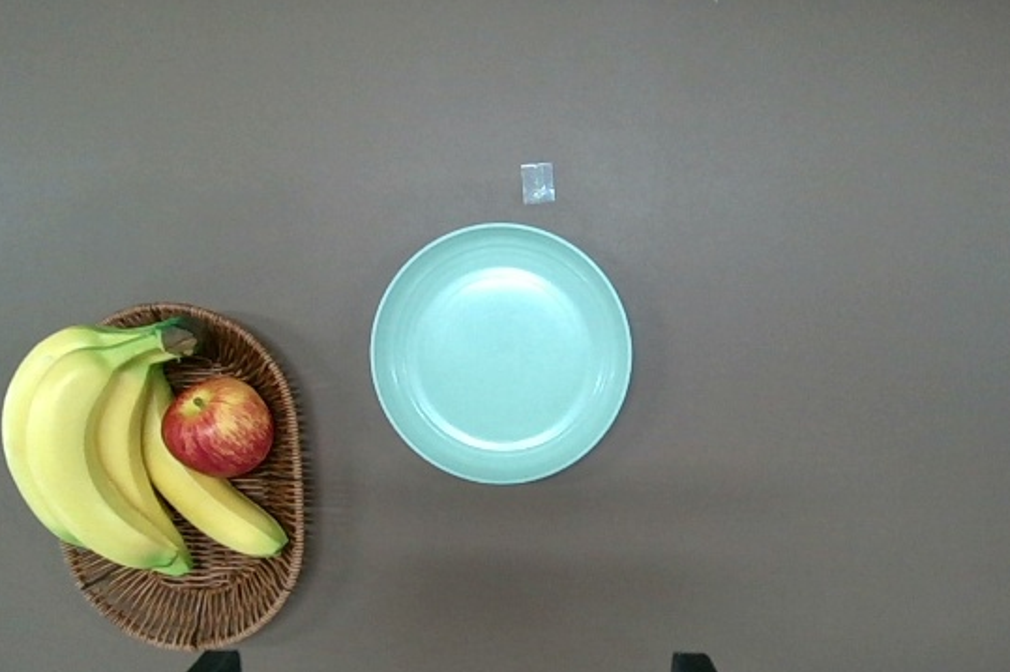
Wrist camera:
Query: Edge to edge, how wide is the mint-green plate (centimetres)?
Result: approximately 19.5 cm
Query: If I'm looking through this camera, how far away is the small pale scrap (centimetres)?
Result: approximately 55.6 cm
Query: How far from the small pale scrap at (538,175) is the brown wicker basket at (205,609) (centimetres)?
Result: approximately 44.3 cm
